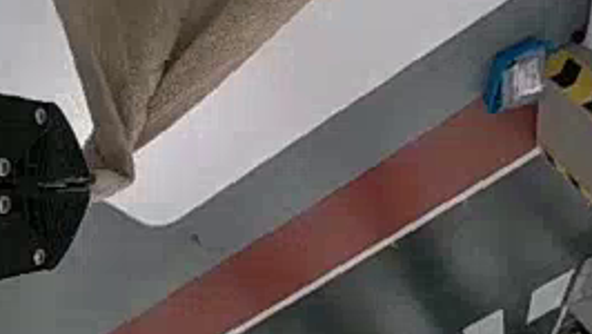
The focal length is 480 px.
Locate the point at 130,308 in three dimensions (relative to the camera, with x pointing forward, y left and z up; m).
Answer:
(2.347, 0.839, -0.715)

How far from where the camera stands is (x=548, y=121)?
8.438 feet

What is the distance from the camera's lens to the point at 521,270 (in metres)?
5.09

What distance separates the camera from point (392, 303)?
13.571 ft

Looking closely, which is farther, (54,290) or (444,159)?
(444,159)

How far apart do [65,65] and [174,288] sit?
2.15m

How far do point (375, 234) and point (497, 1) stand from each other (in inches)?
96.08

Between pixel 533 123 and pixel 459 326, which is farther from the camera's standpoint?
pixel 459 326

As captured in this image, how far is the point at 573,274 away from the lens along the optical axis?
6388 millimetres

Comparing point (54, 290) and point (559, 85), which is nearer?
point (54, 290)

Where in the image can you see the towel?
(161, 18)

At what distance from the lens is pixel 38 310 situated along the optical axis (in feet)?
6.58

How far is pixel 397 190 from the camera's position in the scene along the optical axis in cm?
263.8

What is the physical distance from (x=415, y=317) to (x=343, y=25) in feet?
15.32

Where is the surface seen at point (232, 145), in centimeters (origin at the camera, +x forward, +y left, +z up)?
(57.3, 7.7, 2.5)

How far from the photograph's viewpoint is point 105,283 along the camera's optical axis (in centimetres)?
207.9

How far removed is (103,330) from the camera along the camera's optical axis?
239.5 centimetres

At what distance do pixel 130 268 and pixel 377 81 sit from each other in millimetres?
1787
